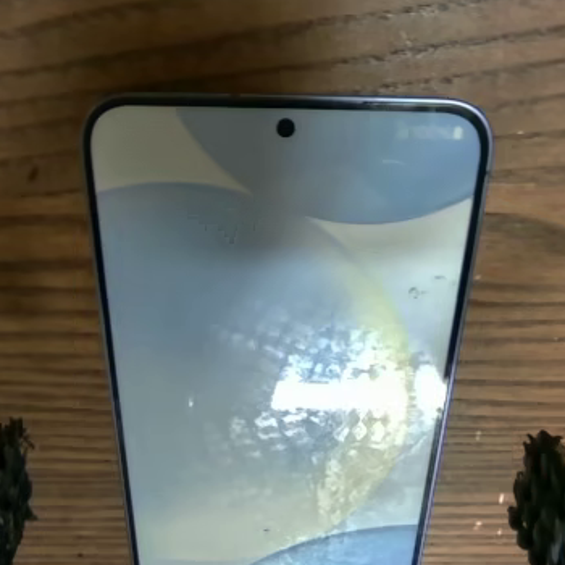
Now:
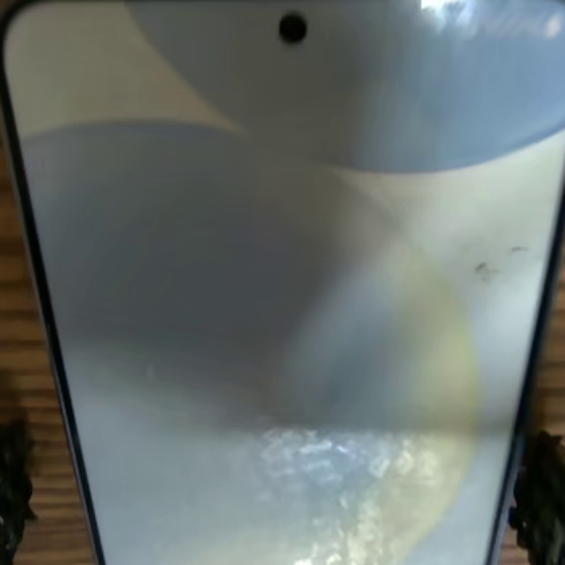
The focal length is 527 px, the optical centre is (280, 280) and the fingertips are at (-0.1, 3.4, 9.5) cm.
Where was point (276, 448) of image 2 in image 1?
[266, 417]
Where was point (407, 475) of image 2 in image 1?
[362, 440]
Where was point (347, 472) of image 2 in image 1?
[318, 436]
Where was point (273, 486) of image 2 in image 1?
[262, 446]
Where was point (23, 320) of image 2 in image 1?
[82, 317]
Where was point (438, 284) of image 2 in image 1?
[383, 301]
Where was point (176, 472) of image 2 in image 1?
[191, 434]
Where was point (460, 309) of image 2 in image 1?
[399, 318]
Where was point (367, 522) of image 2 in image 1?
[332, 476]
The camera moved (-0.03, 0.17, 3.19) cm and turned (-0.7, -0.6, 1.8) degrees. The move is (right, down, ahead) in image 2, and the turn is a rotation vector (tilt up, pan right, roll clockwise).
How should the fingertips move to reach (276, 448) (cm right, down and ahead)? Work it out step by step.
Same point in image 1: (266, 417)
Lens distortion: small
Corrected for the turn = (266, 417) rotated by (0.7, 0.6, -1.8) degrees = (276, 410)
Shift in y = 410 − 448 = -38 px
Pixels from centre = 410 − 280 = 130 px
Depth = (focal length × move down − pixels from centre × move ahead) ÷ shift = (527 × 0.17 − 130 × 3.19) ÷ (-38) = (89.59 − 414.7) ÷ (-38) = -325.11 ÷ (-38) = 8.6 cm
Right of the camera = (x − centre x) × depth ÷ focal length = (276 − 280) × 8.6 ÷ 527 = -0.1 cm
Down from the camera = (y − centre y) × depth ÷ focal length = (448 − 280) × 8.6 ÷ 527 = 2.7 cm
From the fingertips = (right, down, depth) − fingertips = (-0.1, 2.7, 8.6) − (-0.1, 3.4, 9.5) = (0.0, -0.7, -0.9) cm
If I closed now, would that point be between the fingertips? yes
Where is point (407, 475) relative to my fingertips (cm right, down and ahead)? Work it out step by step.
Same point in image 1: (362, 440)
Lens distortion: small
Corrected for the turn = (362, 440) rotated by (0.7, 0.6, -1.8) degrees = (372, 431)
Shift in y = 431 − 475 = -44 px
Pixels from centre = 431 − 280 = 151 px
Depth = (focal length × move down − pixels from centre × move ahead) ÷ shift = (527 × 0.17 − 151 × 3.19) ÷ (-44) = (89.59 − 481.69) ÷ (-44) = -392.1 ÷ (-44) = 8.9 cm
Right of the camera = (x − centre x) × depth ÷ focal length = (407 − 280) × 8.9 ÷ 527 = 2.1 cm
Down from the camera = (y − centre y) × depth ÷ focal length = (475 − 280) × 8.9 ÷ 527 = 3.3 cm
From the fingertips = (right, down, depth) − fingertips = (2.1, 3.3, 8.9) − (-0.1, 3.4, 9.5) = (2.2, -0.1, -0.6) cm
If I closed now, would that point be between the fingertips? maybe
